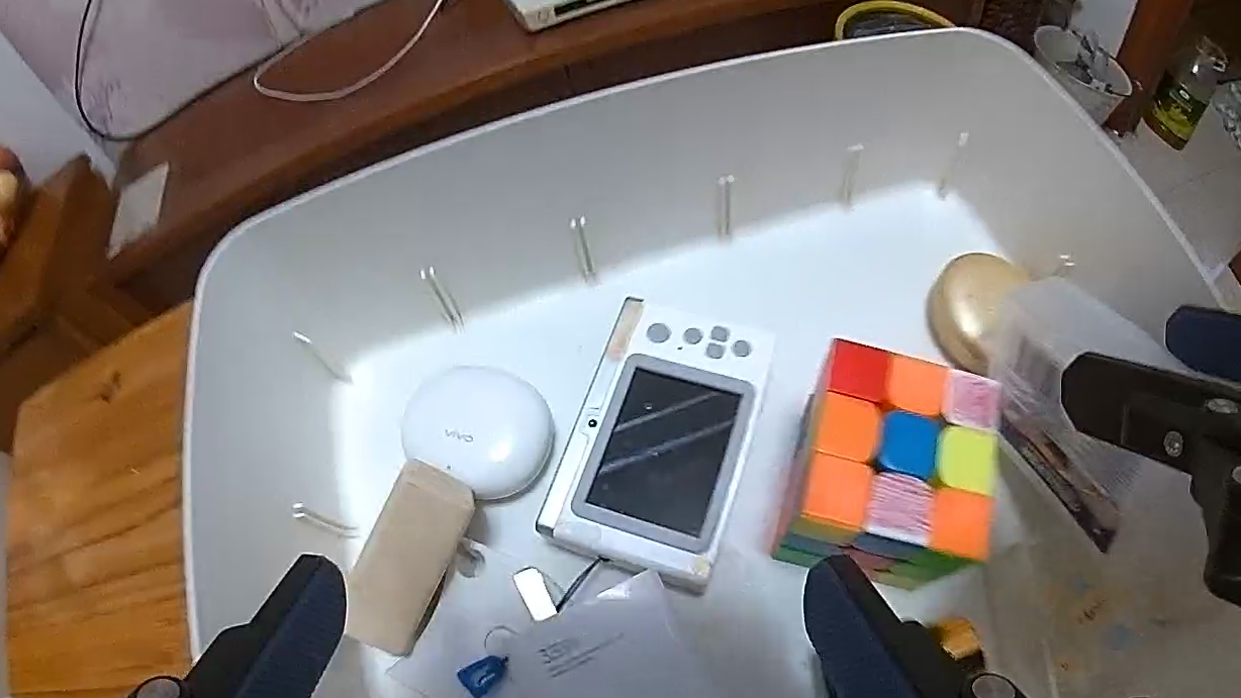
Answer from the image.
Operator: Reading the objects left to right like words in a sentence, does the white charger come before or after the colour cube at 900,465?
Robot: before
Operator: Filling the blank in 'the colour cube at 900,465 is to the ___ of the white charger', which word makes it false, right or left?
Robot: left
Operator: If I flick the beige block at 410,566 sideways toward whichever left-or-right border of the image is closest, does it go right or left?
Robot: left
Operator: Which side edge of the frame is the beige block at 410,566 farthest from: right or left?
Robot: right
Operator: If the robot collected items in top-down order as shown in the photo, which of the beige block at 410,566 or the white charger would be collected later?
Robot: the white charger
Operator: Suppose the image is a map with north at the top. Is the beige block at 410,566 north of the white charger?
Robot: yes
